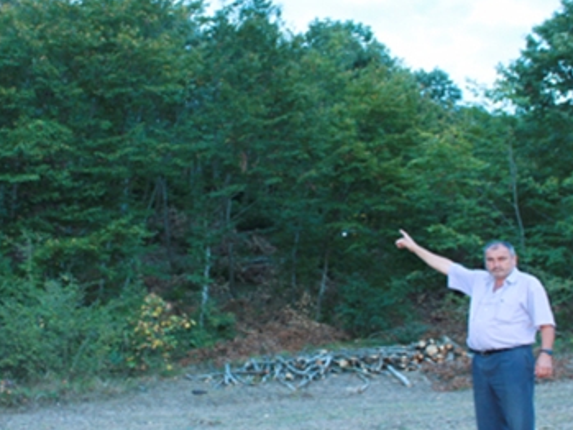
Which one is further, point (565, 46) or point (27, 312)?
point (565, 46)

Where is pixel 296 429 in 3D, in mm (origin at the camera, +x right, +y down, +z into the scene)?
(105, 2283, 9200)

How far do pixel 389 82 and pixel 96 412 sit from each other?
1378 centimetres

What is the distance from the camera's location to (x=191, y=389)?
43.7ft

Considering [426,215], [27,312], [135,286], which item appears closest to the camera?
[27,312]

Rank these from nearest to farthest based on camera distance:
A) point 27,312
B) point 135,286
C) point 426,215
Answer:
point 27,312 → point 135,286 → point 426,215

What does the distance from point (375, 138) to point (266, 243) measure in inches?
165

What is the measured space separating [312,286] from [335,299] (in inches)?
28.0

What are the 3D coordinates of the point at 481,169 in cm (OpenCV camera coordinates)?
(403, -93, 1782)

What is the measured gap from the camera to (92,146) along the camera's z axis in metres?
17.3

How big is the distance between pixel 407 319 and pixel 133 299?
269 inches

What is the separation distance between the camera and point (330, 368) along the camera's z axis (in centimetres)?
1432

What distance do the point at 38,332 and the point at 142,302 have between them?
3.44 m

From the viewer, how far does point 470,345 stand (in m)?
5.81

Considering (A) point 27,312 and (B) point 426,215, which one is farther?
(B) point 426,215

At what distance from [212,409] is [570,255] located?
9.24 metres

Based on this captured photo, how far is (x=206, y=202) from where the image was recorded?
65.2 ft

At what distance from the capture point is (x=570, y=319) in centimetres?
1736

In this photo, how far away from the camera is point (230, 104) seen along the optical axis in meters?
18.8

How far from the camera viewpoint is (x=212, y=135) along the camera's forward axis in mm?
19128

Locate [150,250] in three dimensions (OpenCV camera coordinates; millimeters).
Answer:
(-2876, 751, 18543)

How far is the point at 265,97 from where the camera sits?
61.9ft

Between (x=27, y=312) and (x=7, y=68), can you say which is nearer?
(x=27, y=312)
